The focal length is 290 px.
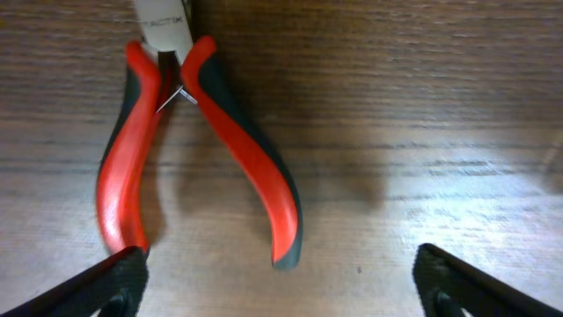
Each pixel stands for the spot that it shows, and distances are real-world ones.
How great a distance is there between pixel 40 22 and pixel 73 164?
45 mm

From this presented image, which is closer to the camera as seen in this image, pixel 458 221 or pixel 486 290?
pixel 486 290

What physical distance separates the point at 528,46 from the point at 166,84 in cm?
10.8

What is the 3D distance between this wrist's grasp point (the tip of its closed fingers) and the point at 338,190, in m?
0.032

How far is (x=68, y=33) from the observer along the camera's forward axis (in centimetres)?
8.2

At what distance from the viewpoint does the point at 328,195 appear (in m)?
0.105

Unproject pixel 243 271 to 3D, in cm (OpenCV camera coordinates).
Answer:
(-1.7, 4.8, 12.1)

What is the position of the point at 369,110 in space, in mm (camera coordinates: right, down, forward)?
(28, -16, 92)

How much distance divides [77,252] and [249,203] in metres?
0.076

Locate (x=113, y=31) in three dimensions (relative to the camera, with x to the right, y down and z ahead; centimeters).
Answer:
(-4.9, -3.7, 8.2)

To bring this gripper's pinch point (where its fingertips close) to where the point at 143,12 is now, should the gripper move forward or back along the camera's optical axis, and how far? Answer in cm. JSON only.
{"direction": "back", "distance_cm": 2.2}

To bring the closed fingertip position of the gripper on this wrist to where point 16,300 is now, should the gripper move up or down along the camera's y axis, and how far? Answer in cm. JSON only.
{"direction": "down", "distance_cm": 3.0}

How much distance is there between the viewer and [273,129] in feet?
0.309

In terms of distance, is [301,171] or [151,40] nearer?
[151,40]

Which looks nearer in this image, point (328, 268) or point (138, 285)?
point (138, 285)

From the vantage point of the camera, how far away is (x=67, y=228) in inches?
4.37

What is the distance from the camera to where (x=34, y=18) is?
0.263 feet

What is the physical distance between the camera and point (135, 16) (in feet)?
0.262

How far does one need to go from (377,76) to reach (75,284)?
0.098 m

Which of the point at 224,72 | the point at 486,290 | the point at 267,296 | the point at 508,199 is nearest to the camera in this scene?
the point at 486,290

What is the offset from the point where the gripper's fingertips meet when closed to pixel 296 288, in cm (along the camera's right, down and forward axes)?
(0.7, 2.3, 3.0)

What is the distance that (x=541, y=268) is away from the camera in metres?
0.121

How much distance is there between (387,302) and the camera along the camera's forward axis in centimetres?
12.9

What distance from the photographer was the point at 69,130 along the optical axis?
9.4 cm

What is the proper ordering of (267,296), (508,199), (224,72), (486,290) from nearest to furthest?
1. (486,290)
2. (224,72)
3. (508,199)
4. (267,296)

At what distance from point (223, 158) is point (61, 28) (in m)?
0.059
